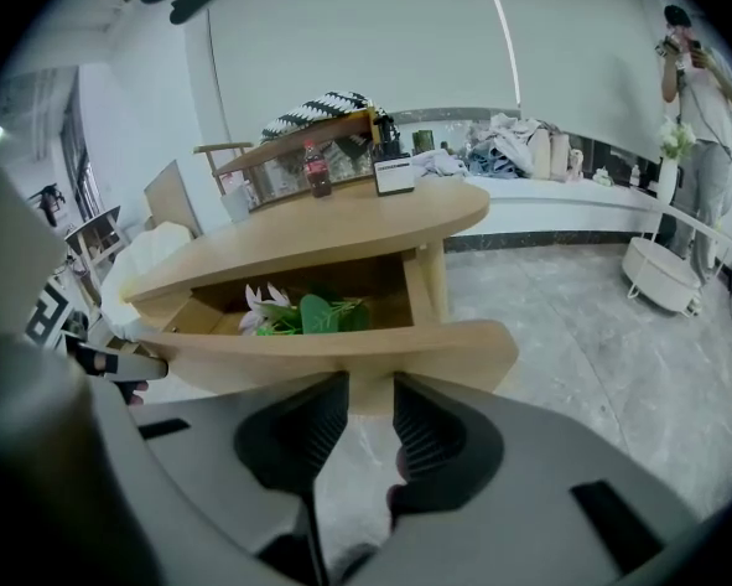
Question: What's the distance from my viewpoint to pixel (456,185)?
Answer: approximately 29.6 cm

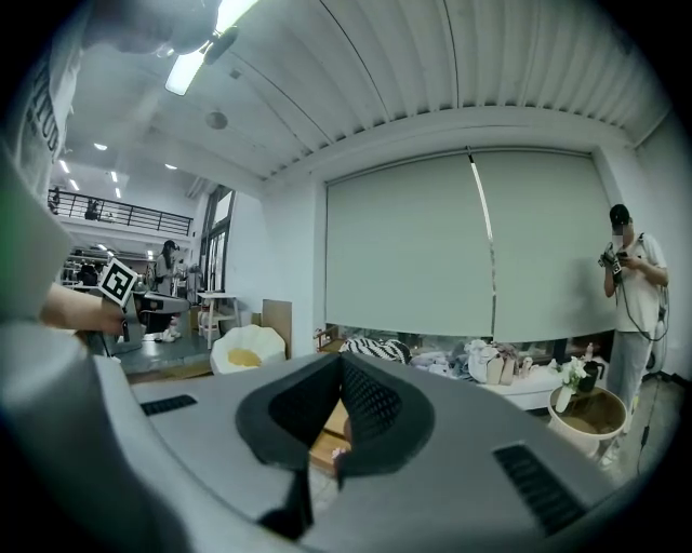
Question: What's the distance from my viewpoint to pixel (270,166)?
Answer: approximately 201.3 cm

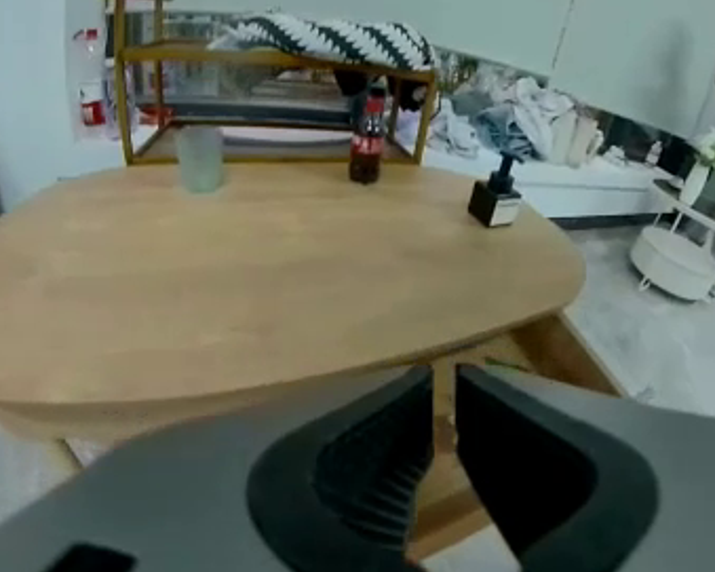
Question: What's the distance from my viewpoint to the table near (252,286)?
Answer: approximately 38.0 cm

